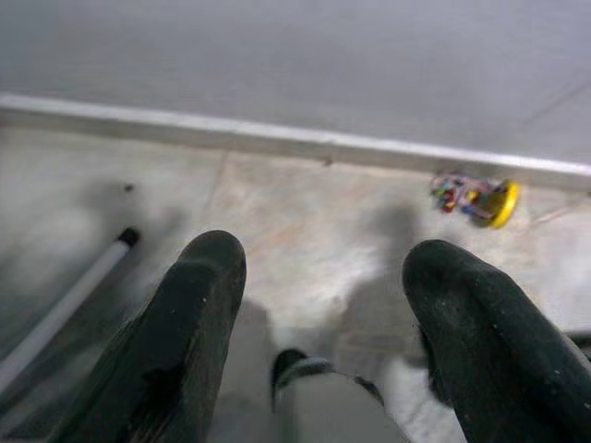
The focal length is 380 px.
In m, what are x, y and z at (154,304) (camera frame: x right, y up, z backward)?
(-0.025, -0.014, -0.065)

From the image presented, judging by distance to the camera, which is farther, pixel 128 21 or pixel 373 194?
pixel 373 194

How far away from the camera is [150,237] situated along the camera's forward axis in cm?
62.5

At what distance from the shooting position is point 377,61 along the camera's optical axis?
0.374 m

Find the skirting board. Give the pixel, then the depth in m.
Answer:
(278, 139), 0.590 m

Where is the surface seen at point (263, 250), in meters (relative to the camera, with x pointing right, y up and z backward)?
(-0.060, -0.049, -0.638)

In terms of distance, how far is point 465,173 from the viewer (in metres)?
0.657

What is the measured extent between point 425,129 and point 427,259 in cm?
47.6

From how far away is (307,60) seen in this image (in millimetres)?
383

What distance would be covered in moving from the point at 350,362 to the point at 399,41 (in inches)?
19.23

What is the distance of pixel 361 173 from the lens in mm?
667

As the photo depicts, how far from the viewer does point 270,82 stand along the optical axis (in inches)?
17.11

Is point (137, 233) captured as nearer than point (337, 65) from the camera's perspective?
No

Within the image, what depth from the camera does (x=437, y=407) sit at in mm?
622

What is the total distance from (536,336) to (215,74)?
0.432 meters

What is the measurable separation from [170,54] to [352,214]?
38.6cm

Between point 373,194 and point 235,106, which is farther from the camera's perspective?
point 373,194

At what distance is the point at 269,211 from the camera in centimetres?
64.7
